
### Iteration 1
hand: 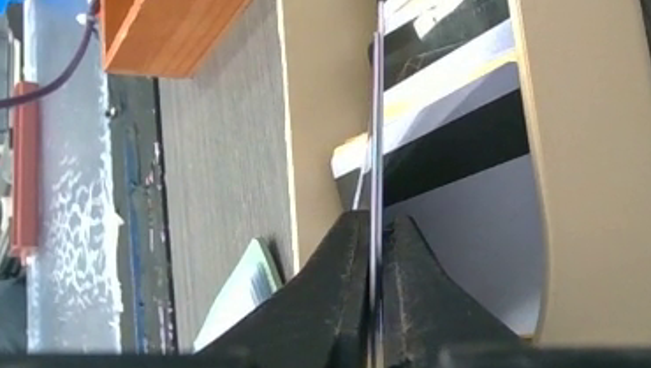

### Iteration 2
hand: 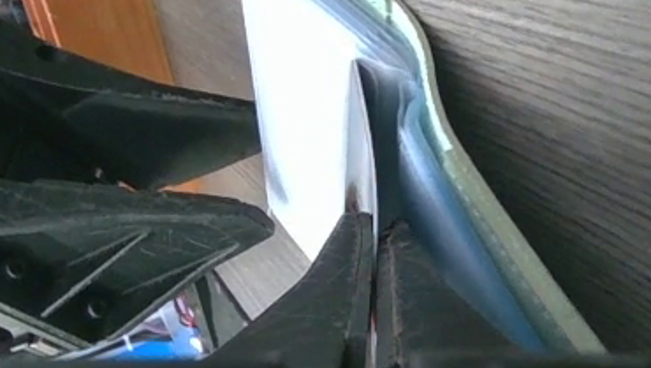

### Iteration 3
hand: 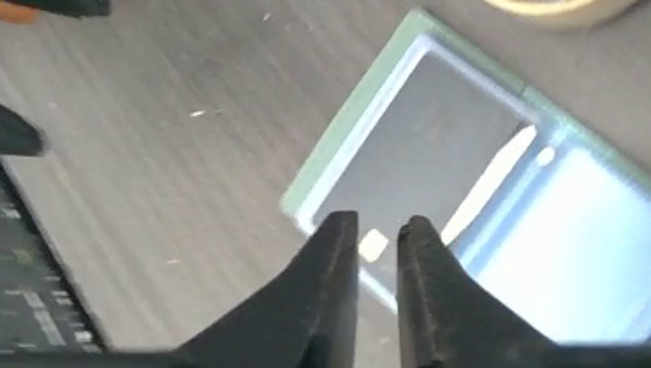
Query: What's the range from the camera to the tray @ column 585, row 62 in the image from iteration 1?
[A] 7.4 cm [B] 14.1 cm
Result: [B] 14.1 cm
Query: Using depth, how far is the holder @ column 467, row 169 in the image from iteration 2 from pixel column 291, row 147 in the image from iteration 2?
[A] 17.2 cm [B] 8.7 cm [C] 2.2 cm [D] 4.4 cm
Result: [B] 8.7 cm
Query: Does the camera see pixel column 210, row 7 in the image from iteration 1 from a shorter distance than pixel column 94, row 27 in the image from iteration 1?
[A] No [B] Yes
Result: [B] Yes
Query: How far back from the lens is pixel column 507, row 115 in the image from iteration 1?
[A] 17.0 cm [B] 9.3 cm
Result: [A] 17.0 cm
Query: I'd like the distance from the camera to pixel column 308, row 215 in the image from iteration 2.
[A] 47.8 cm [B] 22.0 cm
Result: [B] 22.0 cm
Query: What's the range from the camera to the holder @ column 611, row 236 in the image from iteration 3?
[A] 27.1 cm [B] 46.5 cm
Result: [A] 27.1 cm
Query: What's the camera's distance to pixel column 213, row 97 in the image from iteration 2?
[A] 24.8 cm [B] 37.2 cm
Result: [A] 24.8 cm
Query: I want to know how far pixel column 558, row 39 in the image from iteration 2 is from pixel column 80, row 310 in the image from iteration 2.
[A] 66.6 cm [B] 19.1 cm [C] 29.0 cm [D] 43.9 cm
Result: [B] 19.1 cm
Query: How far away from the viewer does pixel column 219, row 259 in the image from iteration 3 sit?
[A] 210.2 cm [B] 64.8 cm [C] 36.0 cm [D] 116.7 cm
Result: [C] 36.0 cm
